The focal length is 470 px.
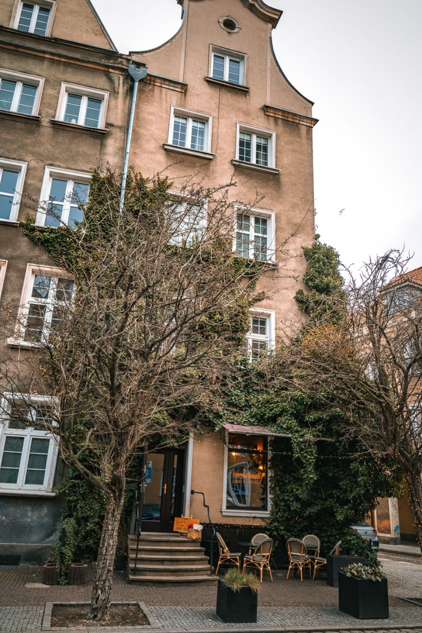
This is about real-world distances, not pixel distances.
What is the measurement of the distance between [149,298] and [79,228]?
3.89 meters

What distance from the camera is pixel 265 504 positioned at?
13906mm

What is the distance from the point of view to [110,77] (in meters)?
16.5

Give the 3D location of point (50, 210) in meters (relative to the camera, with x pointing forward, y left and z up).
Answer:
(11.62, 3.97, 2.62)

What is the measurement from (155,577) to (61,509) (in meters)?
3.06

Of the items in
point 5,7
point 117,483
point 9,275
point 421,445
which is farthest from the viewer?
point 5,7

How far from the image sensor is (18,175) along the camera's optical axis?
14875 millimetres

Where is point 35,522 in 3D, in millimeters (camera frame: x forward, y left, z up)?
(12008, 4481, -5262)

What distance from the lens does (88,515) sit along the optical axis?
1173 centimetres

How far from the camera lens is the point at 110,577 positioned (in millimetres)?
7707

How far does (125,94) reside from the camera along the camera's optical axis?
54.1ft

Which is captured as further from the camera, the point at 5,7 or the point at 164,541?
the point at 5,7

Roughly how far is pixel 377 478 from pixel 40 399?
9536 mm

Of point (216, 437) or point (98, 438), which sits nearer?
point (98, 438)

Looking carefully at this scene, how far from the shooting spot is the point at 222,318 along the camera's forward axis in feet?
44.8

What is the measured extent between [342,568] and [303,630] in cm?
214

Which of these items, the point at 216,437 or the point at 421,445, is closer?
the point at 421,445

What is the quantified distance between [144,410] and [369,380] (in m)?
5.29

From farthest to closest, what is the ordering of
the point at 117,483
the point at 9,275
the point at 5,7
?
the point at 5,7 → the point at 9,275 → the point at 117,483

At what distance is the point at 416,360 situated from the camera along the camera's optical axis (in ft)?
31.5

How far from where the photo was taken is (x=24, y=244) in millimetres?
13906

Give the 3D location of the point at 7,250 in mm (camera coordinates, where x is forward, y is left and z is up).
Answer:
(13789, 5992, 1950)

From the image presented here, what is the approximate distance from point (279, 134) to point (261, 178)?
247cm
